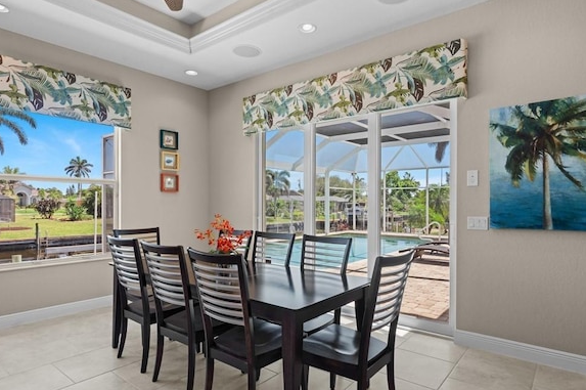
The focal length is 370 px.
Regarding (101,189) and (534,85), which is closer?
(534,85)

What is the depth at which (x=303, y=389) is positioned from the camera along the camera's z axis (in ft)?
7.33

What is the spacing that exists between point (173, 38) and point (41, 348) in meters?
3.13

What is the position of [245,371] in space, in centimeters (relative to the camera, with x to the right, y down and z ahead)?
(-25, 92, 192)

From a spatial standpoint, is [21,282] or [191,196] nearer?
[21,282]

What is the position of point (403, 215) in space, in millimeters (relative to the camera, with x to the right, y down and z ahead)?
(1104, 205, 3626)

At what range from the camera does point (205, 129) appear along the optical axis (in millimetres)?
5381

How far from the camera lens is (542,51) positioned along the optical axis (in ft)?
9.00

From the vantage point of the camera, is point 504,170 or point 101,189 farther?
point 101,189

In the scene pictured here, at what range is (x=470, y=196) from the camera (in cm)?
308

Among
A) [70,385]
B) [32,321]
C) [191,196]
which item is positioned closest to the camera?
[70,385]

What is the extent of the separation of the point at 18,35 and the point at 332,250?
3681 millimetres

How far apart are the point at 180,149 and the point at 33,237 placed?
1.97m

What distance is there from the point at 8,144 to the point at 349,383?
3.85 m

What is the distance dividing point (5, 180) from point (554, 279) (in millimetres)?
4939

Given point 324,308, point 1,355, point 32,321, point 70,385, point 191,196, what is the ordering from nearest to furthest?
point 324,308
point 70,385
point 1,355
point 32,321
point 191,196

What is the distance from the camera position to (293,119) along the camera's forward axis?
4.31m

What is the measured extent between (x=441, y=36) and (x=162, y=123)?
3.46 meters

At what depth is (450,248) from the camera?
10.6 feet

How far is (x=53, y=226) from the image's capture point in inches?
158

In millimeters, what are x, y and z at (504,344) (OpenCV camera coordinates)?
(1693, 1194, 2865)

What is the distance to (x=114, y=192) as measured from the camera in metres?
4.44

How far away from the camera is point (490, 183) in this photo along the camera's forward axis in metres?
2.95
